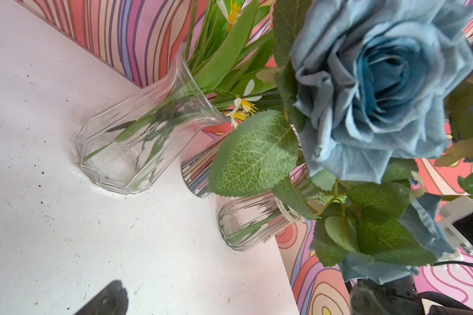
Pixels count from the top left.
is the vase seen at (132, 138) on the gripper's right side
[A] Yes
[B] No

[B]

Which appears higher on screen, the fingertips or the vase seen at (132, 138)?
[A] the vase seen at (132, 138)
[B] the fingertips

[A]

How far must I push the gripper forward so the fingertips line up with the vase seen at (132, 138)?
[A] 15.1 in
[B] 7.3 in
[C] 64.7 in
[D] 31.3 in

[B]

